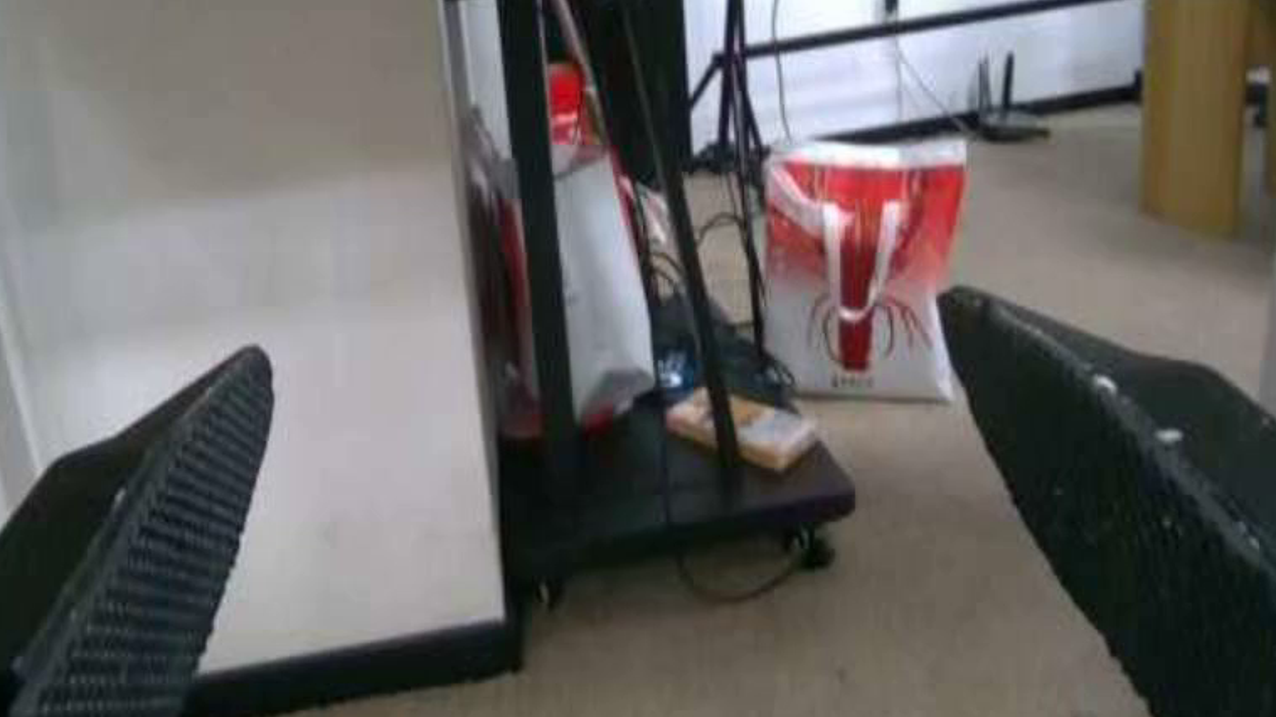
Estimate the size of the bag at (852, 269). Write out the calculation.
Real span ≈ 26.3 cm
Edges: (768, 269), (946, 269)
Span in the image = 946 − 768 = 178 px
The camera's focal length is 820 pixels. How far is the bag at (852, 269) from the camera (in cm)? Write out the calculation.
Distance = focal length × real span ÷ span in the image = 820 × 26.3 ÷ 178 = 121.2 cm
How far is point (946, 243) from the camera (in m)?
1.24
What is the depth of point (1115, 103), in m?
3.00
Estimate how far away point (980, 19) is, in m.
2.73
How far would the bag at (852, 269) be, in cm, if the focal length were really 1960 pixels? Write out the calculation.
Distance = focal length × real span ÷ span in the image = 1960 × 26.3 ÷ 178 = 289.6 cm
